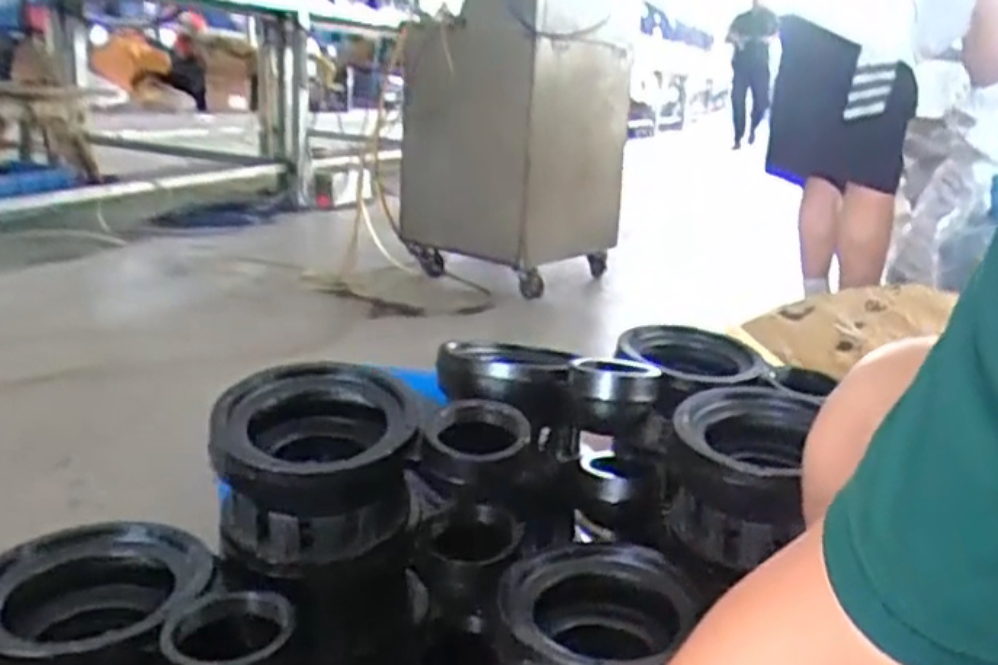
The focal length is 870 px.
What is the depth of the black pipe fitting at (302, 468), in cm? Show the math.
Edges: (208, 436), (417, 436)
Actual span: about 15.8 cm
Apparent span = 417 - 208 = 209 px
Distance from the camera = focal length * actual span / apparent span = 870 * 15.8 / 209 = 65.8 cm
